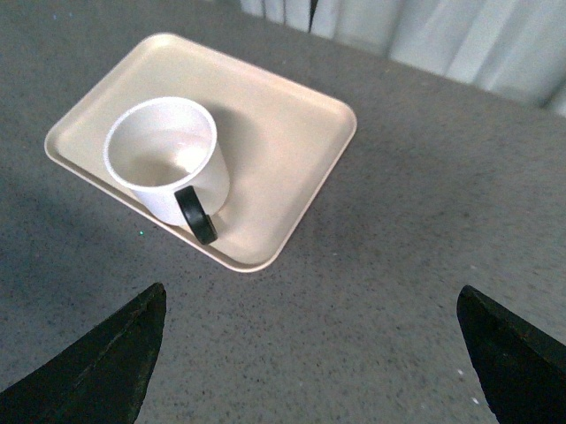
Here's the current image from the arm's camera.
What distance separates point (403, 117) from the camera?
405 millimetres.
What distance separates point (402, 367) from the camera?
288 millimetres.
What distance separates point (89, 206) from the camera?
371 millimetres.
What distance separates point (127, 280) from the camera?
332 millimetres.
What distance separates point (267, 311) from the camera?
314 millimetres.
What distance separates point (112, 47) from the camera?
483 millimetres.
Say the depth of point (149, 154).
345 millimetres.
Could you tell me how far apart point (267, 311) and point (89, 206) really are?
221 millimetres.
